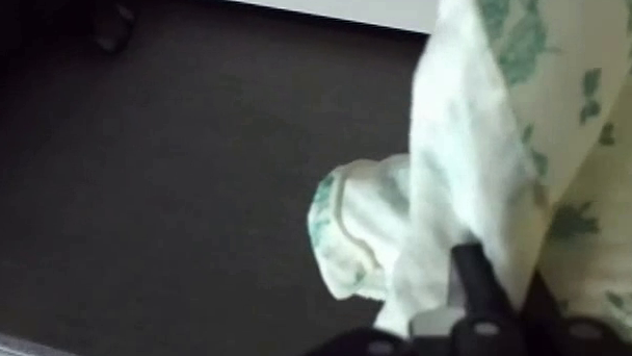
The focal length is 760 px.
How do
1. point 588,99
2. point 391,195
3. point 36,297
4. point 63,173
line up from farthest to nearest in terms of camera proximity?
point 63,173, point 36,297, point 391,195, point 588,99

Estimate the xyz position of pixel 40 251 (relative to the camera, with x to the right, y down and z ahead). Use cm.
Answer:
(-22.4, 6.0, 63.3)

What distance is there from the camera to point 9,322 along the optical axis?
1.940 feet

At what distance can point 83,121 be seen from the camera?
726 mm

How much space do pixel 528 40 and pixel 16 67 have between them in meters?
0.709

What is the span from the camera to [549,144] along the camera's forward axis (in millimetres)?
156

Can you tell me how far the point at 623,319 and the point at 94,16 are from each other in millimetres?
731

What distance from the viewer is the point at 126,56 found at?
0.781 m

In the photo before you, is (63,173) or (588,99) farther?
(63,173)

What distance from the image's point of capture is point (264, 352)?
1.840ft

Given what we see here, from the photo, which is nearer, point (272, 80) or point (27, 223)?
point (27, 223)

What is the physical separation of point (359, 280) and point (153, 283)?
16.82 inches

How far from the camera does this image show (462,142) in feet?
0.531

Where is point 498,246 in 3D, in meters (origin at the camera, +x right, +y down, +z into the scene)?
(0.039, 0.015, 0.160)

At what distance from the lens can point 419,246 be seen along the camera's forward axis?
0.576 ft

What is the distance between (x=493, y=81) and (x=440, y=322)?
50 mm

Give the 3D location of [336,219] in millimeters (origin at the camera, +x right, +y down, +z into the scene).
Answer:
(6, 11, 201)

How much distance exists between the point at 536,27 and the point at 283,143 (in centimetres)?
54.5

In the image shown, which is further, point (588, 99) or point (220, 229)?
point (220, 229)

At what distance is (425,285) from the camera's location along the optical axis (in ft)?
0.576

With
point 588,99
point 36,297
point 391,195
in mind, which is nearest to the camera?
point 588,99

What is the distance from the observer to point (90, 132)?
71.6cm

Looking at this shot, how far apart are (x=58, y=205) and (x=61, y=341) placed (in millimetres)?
134
